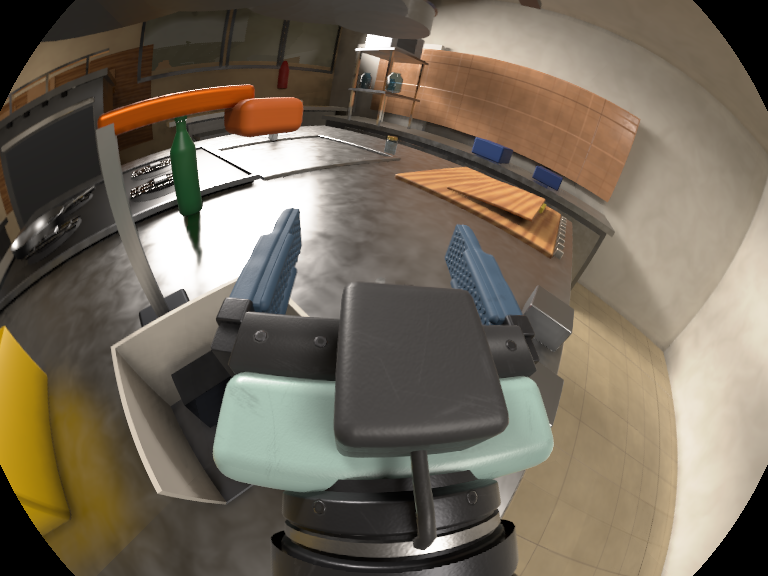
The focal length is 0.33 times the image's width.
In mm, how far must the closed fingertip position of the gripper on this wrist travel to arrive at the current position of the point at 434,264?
406

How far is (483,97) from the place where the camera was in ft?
7.602

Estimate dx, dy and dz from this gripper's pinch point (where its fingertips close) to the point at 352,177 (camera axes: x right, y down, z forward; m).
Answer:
(-0.116, -0.387, 0.749)

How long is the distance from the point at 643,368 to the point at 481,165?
2870 millimetres

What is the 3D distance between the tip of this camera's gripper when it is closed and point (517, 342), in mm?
105

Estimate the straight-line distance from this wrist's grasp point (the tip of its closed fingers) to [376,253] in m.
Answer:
0.383

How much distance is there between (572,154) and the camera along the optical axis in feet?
6.552

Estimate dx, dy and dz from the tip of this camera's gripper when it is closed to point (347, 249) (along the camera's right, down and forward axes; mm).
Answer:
(-73, -47, 373)

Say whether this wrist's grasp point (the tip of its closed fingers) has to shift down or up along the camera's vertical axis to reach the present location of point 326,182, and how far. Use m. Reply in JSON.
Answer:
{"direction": "up", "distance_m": 0.334}

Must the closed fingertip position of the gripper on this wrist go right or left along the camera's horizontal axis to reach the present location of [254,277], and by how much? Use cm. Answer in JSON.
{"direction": "left", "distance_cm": 4.8}

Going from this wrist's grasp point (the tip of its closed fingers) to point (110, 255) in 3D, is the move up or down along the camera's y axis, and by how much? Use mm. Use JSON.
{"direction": "up", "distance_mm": 46}

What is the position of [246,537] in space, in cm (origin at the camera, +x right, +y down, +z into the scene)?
(-13.6, 24.7, 13.7)

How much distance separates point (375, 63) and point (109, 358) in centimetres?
454.4

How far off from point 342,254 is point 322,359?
18.09 inches

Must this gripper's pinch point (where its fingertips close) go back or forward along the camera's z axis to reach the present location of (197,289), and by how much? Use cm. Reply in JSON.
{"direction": "forward", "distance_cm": 20.9}

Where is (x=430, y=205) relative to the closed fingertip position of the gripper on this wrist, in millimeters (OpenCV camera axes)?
(160, -243, 660)

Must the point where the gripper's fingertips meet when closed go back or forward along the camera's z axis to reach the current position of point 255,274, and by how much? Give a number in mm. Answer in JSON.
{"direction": "back", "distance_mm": 59}

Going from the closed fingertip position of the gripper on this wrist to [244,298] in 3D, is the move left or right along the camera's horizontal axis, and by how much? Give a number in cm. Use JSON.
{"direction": "left", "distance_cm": 4.8}

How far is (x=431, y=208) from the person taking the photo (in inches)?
31.29

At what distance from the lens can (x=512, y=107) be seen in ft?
7.128
